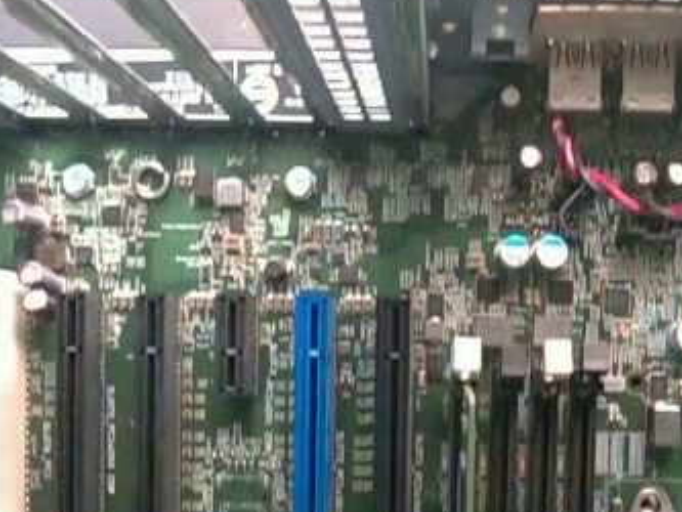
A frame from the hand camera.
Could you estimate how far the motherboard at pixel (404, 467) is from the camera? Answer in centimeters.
around 20.2 cm
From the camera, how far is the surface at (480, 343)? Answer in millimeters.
around 189 mm
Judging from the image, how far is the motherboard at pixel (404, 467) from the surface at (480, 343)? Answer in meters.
around 0.040 m
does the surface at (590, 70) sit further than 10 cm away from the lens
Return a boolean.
true
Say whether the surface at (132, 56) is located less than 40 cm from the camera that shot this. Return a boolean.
true
